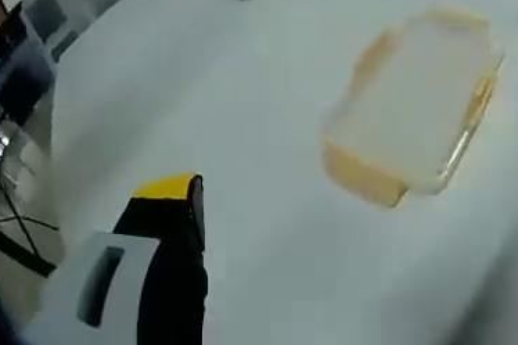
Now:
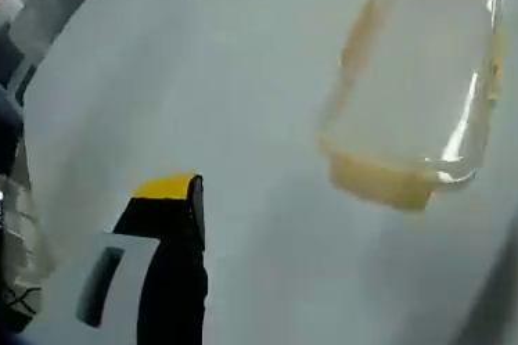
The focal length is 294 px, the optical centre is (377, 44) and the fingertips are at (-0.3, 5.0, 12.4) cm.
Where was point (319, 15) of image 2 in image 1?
[344, 37]
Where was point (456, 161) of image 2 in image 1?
[435, 171]
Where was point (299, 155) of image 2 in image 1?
[304, 153]
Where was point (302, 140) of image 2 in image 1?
[309, 140]
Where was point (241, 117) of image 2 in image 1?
[260, 113]
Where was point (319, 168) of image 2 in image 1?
[320, 165]
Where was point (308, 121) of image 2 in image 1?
[315, 124]
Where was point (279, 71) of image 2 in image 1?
[301, 78]
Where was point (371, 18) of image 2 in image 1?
[385, 45]
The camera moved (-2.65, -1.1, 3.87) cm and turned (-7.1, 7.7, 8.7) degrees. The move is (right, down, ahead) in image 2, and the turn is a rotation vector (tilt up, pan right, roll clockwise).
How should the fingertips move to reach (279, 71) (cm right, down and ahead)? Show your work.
Same point in image 1: (301, 78)
Lens distortion: too large to triangulate
Depth by eye: about 23.3 cm
Right of the camera: about -8.1 cm
Down from the camera: about 2.2 cm
Offset = (right, down, depth) - fingertips = (-8.1, 2.2, 23.3) - (-0.3, 5.0, 12.4) = (-7.8, -2.8, 10.9) cm
Between the fingers? no
